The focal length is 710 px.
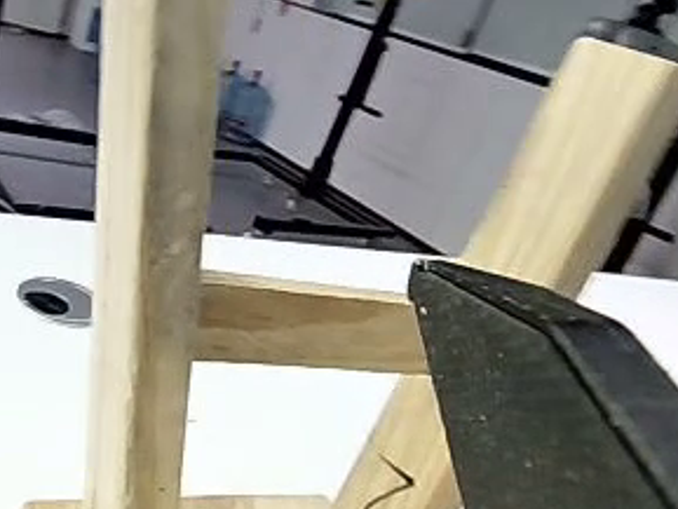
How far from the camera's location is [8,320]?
0.381 meters

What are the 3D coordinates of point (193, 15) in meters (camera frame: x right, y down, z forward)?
(-0.028, -0.047, 0.134)

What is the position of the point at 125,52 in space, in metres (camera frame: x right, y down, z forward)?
(-0.042, -0.040, 0.134)

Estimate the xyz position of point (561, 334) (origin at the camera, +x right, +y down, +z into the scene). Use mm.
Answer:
(21, 7, 75)

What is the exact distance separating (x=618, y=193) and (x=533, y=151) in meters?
0.021

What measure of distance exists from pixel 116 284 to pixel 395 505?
0.405ft

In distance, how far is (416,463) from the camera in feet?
0.740

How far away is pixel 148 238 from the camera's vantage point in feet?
0.480

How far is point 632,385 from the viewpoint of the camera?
2.76 inches

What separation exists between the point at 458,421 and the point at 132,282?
0.084 meters

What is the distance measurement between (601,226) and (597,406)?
0.131 m

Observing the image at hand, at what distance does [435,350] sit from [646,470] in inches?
1.54

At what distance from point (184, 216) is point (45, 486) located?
19.7 cm

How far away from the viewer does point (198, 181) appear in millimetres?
147

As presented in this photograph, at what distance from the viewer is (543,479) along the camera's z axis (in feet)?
0.244

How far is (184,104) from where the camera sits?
0.139 m

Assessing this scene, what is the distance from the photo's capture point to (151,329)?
0.155 metres

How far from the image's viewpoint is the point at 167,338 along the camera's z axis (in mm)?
159
